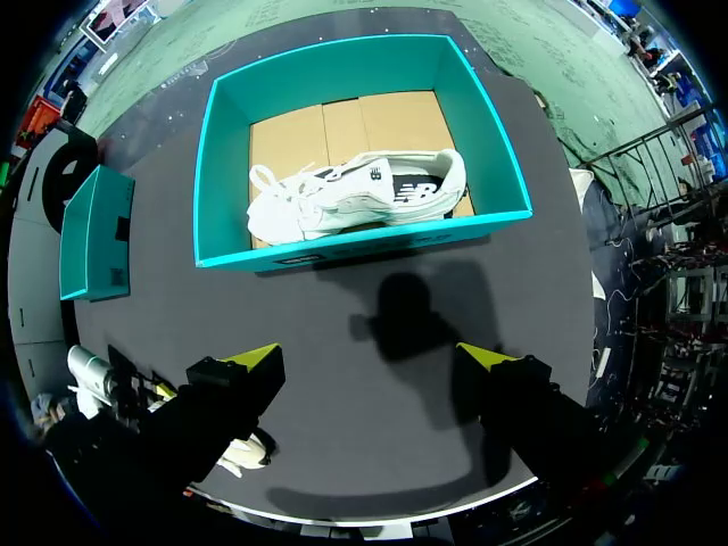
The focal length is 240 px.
What's the distance to the white shoe located at column 358, row 193 from the camera position? Answer in cm. Round it. -> 23 cm.
Depth estimate for the surface at column 440, row 110, please. Answer in cm. Round it. -> 36 cm.
Distance, the surface at column 494, row 313 to the white shoe located at column 358, row 193? Answer in cm. Round it. -> 27 cm.
For this image, determine the depth of the surface at column 179, row 331. Answer in cm. Round it. -> 35 cm.
How far is the surface at column 342, row 154 away from the surface at column 440, row 110? Answer in cm. Round it. -> 20 cm.
Find the distance between the surface at column 179, row 331 and the surface at column 435, row 372. Answer in cm. Round it. -> 48 cm.
Judge whether the surface at column 206, row 288 lies more than 60 cm away from the camera. Write 1 for yes and 0 for no. -> 0
Check whether the distance from the camera to the surface at column 435, row 372 is below 20 cm. Write 1 for yes and 0 for no. -> 0
